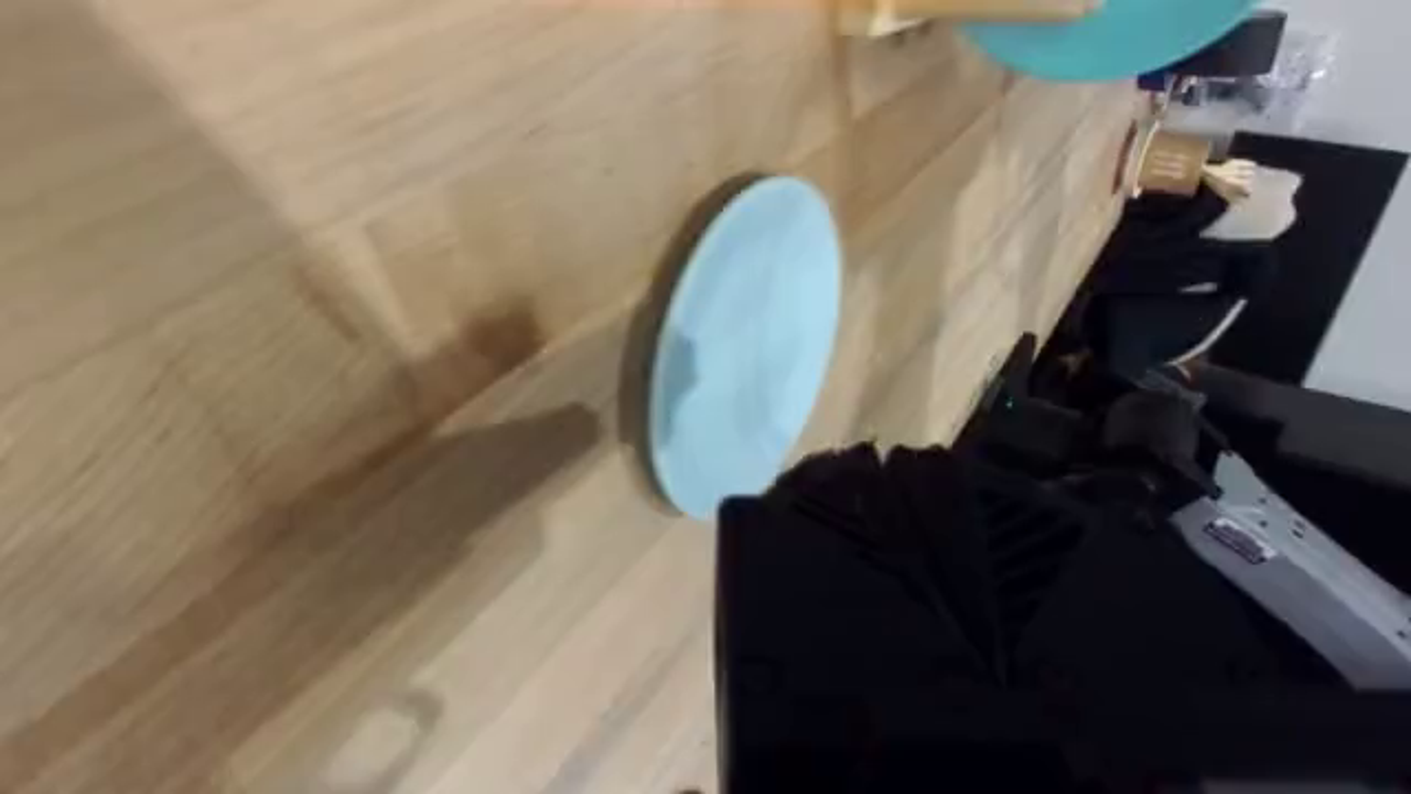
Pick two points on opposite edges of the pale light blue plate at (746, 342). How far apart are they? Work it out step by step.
True size ≈ 11.2 cm
Opposite edges: (688, 513), (799, 179)
Size in pixels = √((799 − 688)² + (513 − 179)²) = 352 px
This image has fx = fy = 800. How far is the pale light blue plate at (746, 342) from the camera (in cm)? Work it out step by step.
Depth = focal length × true size ÷ size in pixels = 800 × 11.2 ÷ 352 = 25.5 cm
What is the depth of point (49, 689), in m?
0.120
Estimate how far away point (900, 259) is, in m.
0.378
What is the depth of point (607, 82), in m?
0.184
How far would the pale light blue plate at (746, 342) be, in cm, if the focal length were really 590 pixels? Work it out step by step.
Depth = focal length × true size ÷ size in pixels = 590 × 11.2 ÷ 352 = 18.8 cm
